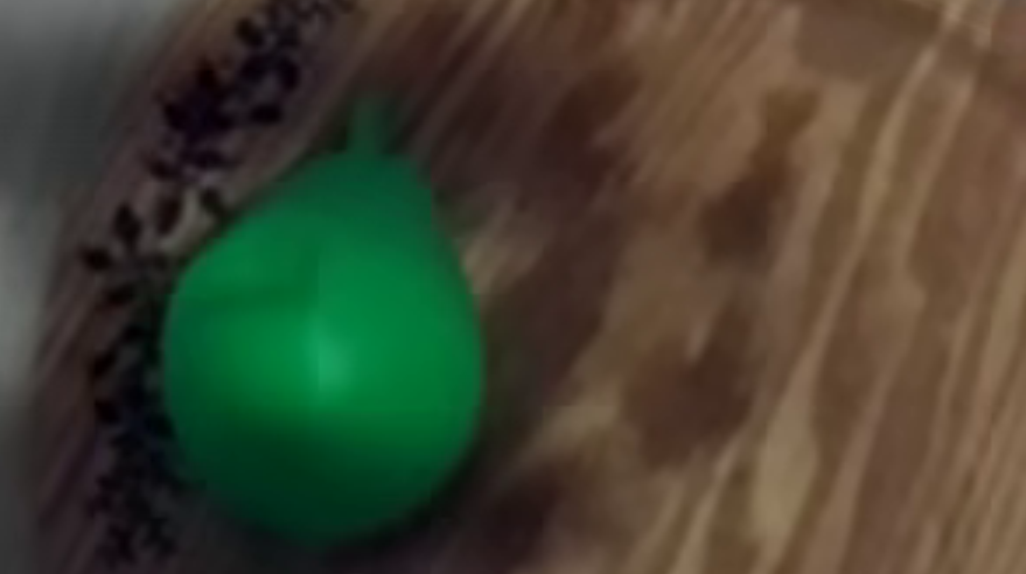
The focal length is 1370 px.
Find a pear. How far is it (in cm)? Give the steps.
Pixel: (320, 320)
Edge pixels: (196, 484), (450, 248)
Span in the image = sqrt((450 - 196)**2 + (484 - 248)**2) = 347 px
Physical span ~ 6.6 cm
Depth = focal length * physical span / span in the image = 1370 * 6.6 / 347 = 26.1 cm
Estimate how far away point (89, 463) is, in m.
0.288
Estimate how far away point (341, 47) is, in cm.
29.1
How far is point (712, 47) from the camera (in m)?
0.295
